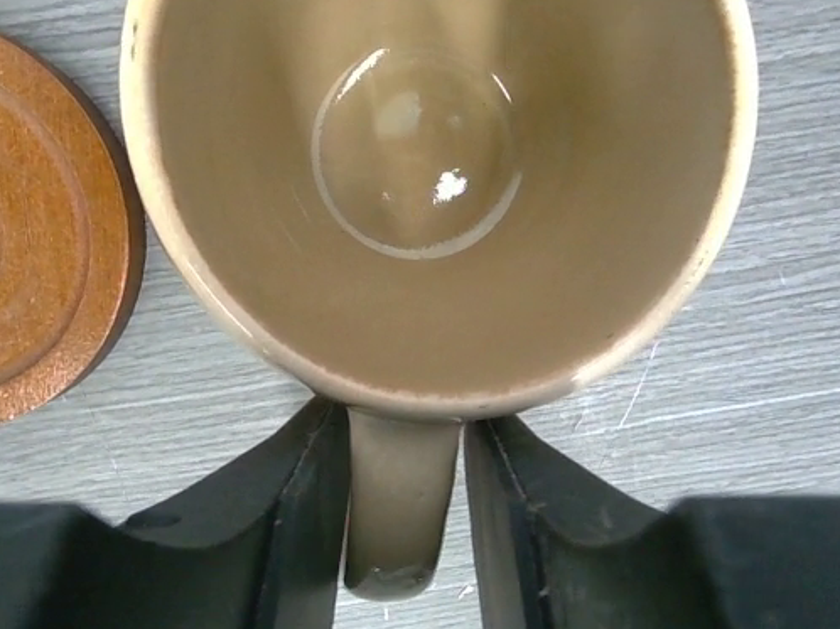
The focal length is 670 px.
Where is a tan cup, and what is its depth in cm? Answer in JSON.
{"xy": [442, 142], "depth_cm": 16.6}
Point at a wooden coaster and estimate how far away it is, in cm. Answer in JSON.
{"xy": [14, 218], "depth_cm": 17.4}
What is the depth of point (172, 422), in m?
0.193
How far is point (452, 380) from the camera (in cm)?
10.3
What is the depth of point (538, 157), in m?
0.153
